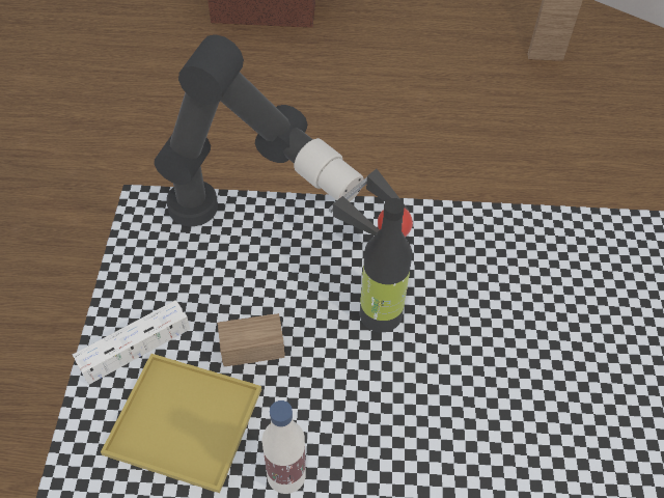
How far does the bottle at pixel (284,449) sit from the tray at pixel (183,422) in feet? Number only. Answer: 0.8
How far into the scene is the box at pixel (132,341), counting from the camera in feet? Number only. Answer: 4.3
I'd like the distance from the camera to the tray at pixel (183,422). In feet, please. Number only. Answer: 4.1
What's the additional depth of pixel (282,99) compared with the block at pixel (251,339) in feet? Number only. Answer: 5.3
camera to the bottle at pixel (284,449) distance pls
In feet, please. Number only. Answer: 3.5
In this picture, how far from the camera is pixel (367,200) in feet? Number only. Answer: 5.1
